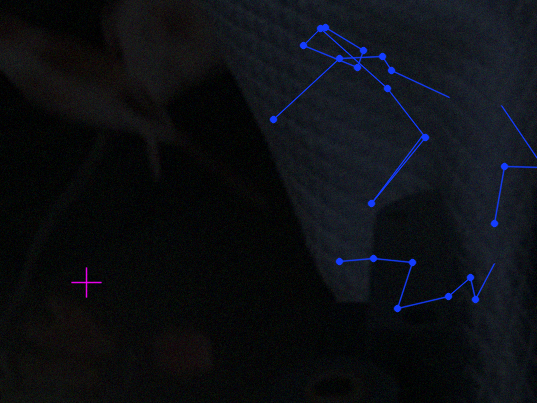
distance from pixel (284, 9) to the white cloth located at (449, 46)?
From pixel (284, 9) to the white cloth located at (449, 46) it is 2.4 cm.
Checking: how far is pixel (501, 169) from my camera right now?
By my estimate, pixel (501, 169) is 9.8 cm from the camera.
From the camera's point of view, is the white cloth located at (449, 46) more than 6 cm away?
yes
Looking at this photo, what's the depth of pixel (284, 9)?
From the lens, pixel (284, 9) is about 11.5 cm away.
